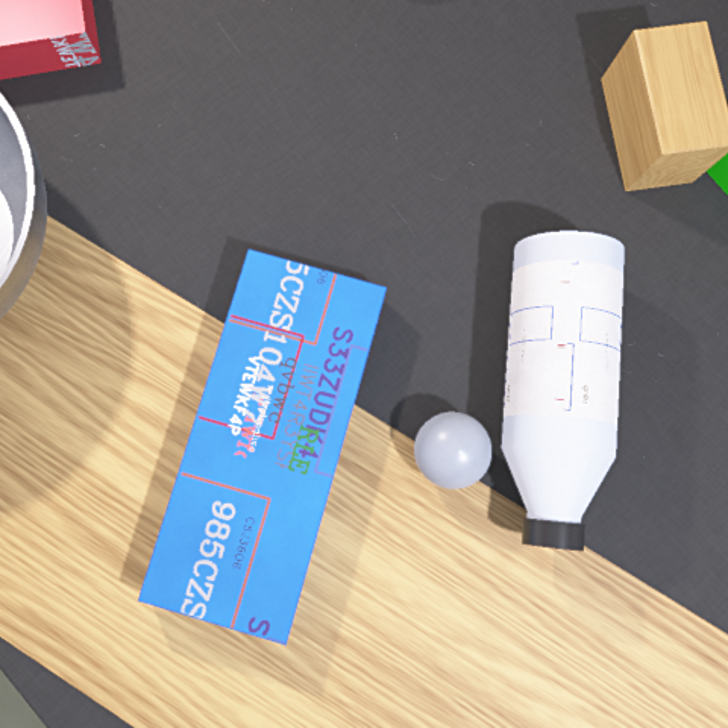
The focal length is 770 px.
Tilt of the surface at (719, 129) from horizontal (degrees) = 0
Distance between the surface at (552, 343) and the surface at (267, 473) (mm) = 156
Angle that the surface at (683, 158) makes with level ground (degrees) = 89
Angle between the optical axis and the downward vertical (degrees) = 10
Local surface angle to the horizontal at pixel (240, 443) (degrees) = 0
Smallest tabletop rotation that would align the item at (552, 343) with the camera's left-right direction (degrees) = 85
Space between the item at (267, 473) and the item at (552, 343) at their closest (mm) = 66
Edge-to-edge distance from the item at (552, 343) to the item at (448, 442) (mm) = 5
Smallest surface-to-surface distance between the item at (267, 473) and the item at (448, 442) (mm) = 36
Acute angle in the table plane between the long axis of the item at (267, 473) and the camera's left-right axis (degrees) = 74
